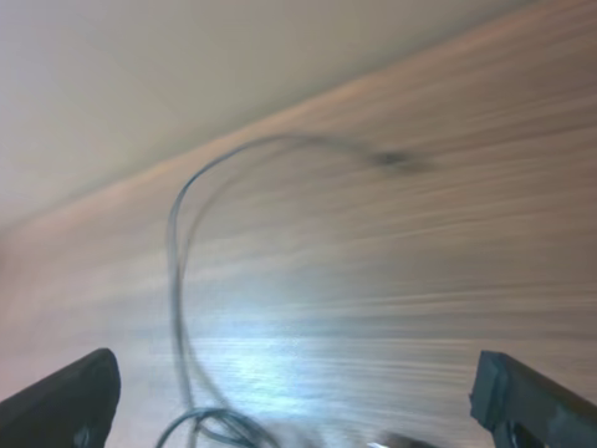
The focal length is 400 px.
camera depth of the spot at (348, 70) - 37.9 cm
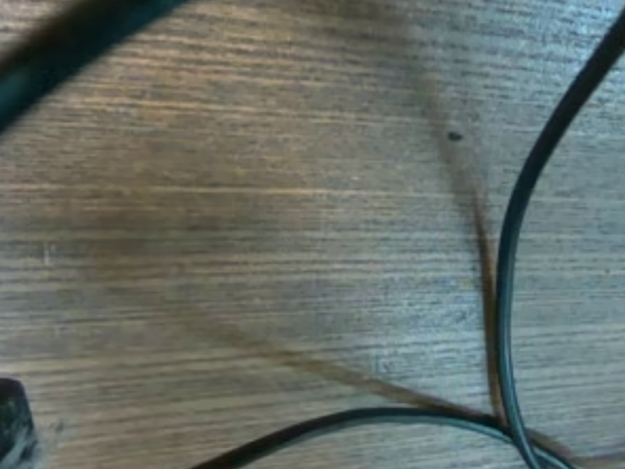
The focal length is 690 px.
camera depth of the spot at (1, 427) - 9.3 cm
